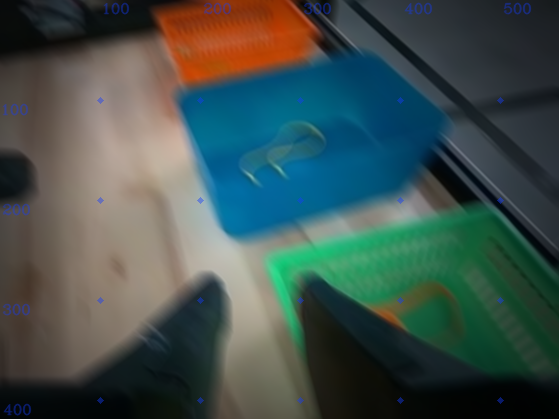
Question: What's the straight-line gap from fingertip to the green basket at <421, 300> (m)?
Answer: 0.209

